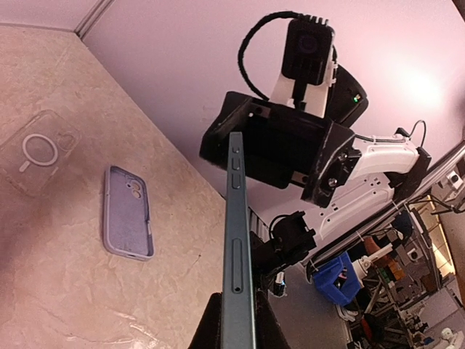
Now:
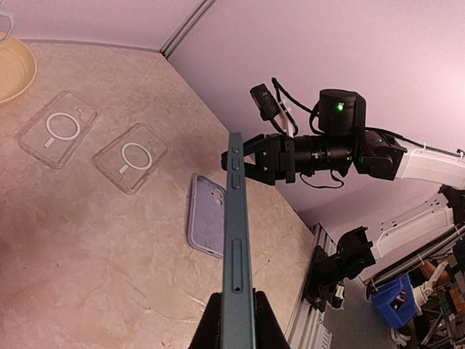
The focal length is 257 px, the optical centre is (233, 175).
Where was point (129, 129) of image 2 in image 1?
[32, 118]
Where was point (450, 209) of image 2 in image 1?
[392, 189]
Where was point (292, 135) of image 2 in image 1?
moved
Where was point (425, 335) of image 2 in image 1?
[367, 304]
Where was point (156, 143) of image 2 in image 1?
[63, 132]
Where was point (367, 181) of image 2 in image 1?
hidden
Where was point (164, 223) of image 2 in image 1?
[75, 227]
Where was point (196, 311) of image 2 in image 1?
[126, 328]
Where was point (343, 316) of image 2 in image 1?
[286, 302]
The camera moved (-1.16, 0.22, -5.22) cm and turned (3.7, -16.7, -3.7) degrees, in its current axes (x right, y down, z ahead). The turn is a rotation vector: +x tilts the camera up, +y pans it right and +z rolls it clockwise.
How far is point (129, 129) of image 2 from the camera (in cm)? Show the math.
In image 1: (32, 118)
Lens distortion: too large to triangulate
Estimated depth ~ 41.6 cm
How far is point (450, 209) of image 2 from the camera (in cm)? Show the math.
In image 1: (392, 189)
Lens distortion: too large to triangulate
Estimated depth ~ 37.0 cm
